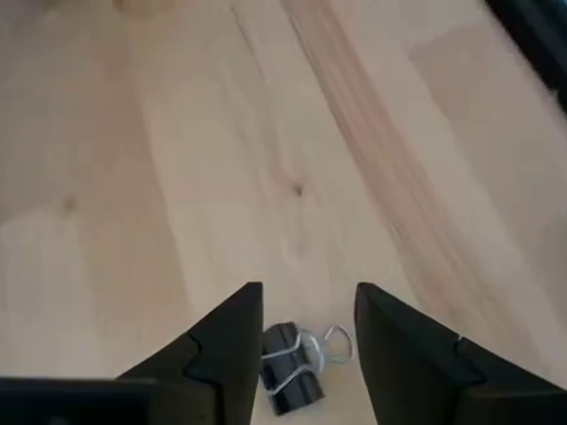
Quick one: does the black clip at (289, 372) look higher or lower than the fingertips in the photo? lower
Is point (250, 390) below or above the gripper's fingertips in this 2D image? below
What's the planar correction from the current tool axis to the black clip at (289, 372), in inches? left: 0.1 in, down: 2.1 in
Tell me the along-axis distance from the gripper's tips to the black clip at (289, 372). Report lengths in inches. 1.6 in
